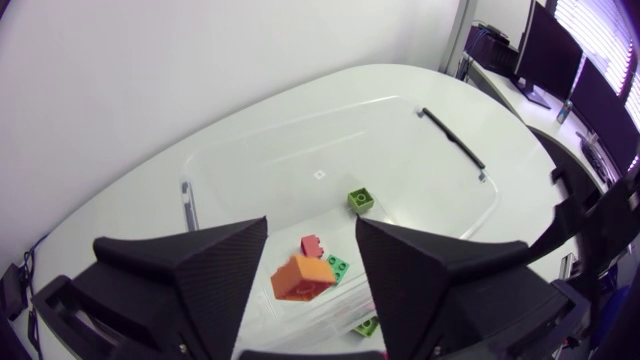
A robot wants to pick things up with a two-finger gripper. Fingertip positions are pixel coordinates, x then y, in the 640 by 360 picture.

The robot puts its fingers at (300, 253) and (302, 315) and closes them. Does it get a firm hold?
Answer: Yes

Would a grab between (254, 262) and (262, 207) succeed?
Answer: No

